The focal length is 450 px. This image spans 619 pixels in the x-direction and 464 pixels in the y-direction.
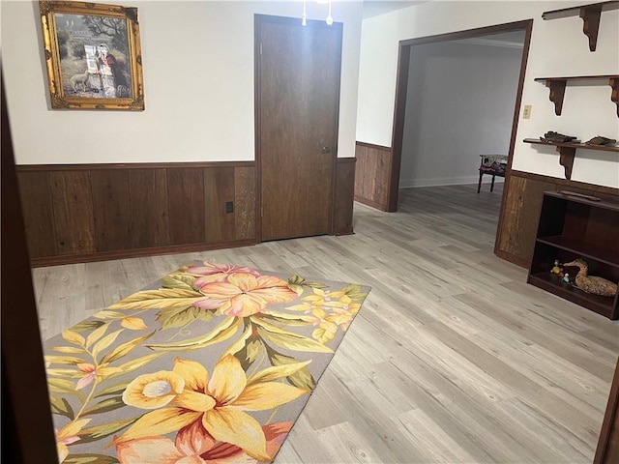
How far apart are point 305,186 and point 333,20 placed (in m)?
1.59

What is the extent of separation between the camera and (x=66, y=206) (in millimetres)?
3754

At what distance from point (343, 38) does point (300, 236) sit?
2.00 meters

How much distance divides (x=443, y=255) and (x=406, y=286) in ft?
3.05

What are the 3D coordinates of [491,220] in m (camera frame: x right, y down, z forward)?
(2.27, -0.14, 5.65)

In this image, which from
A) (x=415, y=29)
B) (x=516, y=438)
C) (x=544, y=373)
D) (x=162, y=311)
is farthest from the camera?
(x=415, y=29)

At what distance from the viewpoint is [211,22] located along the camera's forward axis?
386 cm

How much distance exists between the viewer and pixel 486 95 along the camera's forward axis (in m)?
7.72

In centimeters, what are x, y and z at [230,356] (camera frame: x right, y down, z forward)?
(-44, 70, 255)

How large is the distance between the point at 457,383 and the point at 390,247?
2.26m

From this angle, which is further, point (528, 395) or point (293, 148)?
point (293, 148)

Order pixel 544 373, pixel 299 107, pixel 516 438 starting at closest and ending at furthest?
pixel 516 438 < pixel 544 373 < pixel 299 107

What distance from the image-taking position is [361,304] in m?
3.24

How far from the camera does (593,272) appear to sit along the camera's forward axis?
353 centimetres

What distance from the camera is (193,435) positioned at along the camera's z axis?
195 centimetres

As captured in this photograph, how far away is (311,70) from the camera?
14.2ft

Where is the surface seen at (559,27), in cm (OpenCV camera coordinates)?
(195, -160, 355)

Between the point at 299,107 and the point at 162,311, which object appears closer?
the point at 162,311

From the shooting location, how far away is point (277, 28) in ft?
13.4

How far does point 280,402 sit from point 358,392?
39 centimetres

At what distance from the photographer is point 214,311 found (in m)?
3.06

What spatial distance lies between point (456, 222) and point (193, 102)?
337cm

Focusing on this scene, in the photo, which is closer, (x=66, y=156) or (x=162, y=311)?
(x=162, y=311)
